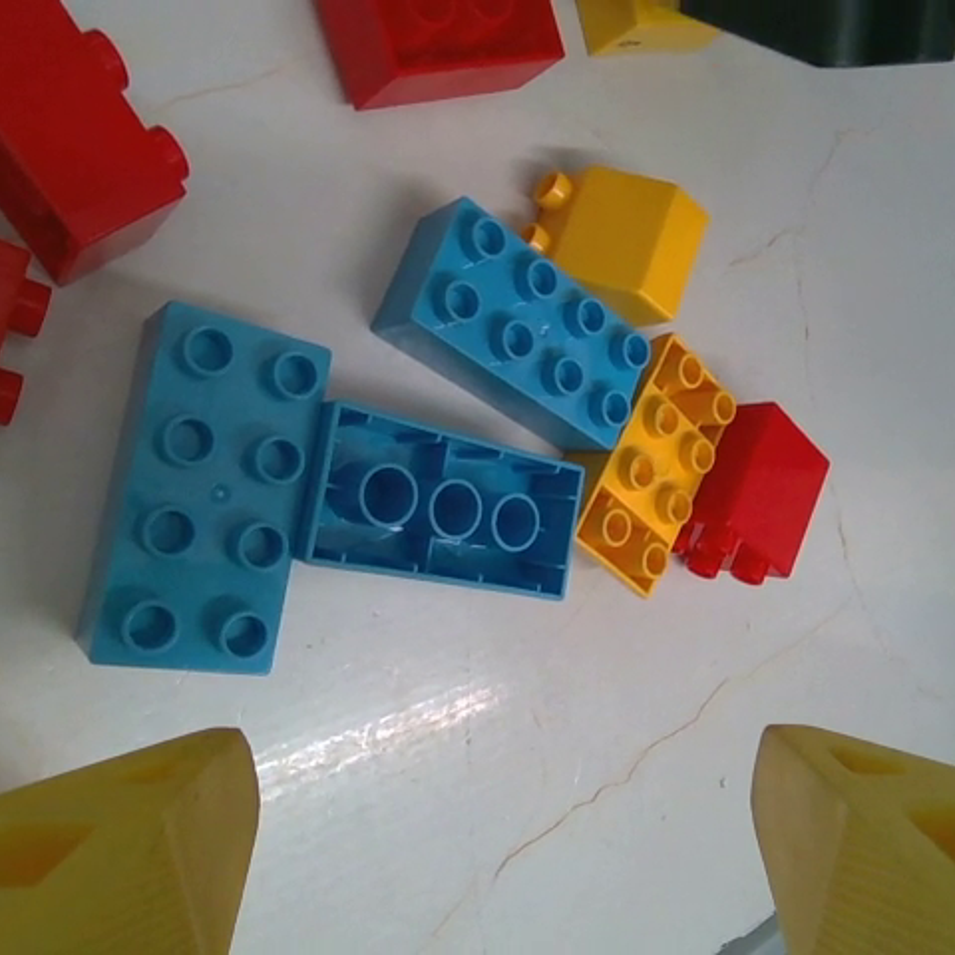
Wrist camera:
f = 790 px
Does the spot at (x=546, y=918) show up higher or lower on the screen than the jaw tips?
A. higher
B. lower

B

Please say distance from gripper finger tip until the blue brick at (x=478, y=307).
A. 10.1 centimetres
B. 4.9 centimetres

A

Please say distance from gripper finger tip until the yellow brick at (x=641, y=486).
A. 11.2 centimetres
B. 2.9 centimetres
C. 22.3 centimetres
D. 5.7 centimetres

A

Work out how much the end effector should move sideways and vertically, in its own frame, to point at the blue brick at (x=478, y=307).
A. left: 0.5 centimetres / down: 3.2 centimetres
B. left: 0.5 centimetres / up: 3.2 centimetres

B

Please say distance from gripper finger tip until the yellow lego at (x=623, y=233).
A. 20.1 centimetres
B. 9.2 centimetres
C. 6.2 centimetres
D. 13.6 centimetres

D

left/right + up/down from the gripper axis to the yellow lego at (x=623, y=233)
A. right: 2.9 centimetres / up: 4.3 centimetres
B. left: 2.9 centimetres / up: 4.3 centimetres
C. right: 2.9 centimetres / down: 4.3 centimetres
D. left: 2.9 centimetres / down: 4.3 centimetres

A

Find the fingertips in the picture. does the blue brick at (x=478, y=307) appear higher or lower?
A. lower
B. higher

B

